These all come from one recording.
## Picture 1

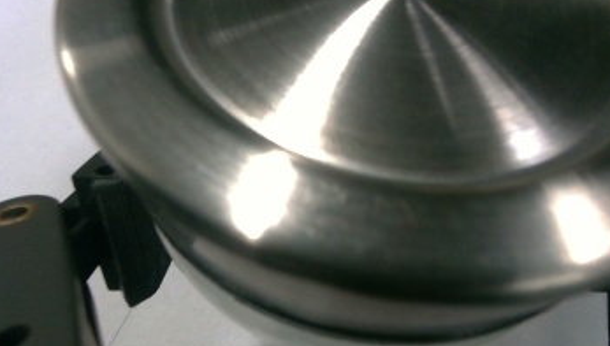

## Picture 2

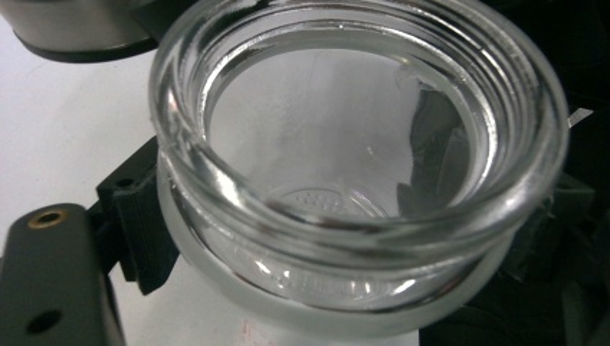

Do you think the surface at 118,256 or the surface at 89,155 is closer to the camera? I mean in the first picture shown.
the surface at 118,256
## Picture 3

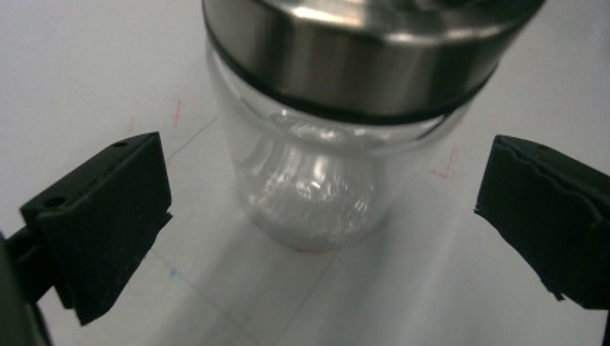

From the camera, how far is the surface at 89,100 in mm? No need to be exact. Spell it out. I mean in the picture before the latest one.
two hundred eighty-four millimetres
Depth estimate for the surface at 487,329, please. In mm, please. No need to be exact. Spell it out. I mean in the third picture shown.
one hundred twenty-seven millimetres
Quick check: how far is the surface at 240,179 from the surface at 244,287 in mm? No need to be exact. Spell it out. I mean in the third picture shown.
fifty millimetres
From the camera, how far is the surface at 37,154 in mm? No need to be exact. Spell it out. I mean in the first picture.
two hundred eleven millimetres
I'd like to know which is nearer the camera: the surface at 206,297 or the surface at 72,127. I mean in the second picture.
the surface at 206,297
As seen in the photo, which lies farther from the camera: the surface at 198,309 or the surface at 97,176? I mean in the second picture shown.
the surface at 97,176
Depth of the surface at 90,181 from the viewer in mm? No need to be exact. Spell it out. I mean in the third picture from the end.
sixty-four millimetres
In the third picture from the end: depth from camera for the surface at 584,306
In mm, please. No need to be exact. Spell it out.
one hundred seventy-one millimetres
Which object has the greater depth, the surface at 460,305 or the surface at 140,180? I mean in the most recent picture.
the surface at 460,305
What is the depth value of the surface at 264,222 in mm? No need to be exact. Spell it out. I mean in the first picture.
forty-six millimetres
